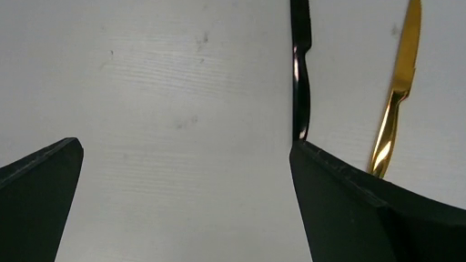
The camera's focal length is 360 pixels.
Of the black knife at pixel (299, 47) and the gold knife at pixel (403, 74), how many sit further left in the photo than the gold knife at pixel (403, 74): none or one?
one
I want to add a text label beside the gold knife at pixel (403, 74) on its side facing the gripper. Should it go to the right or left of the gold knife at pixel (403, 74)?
left
